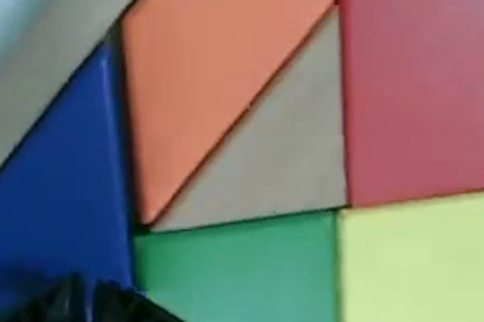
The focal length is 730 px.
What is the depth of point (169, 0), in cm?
11.8
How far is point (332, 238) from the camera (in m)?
0.13
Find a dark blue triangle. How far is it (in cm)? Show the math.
Location: (57, 205)
Edges: (14, 150), (131, 241)
Apparent size = √((131 − 14)² + (241 − 150)²) = 148 px
Real size ≈ 2.5 cm
Depth = focal length × real size ÷ apparent size = 730 × 2.5 ÷ 148 = 12.3 cm
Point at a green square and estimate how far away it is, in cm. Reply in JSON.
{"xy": [234, 287], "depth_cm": 12.8}
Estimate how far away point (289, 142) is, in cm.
12.3
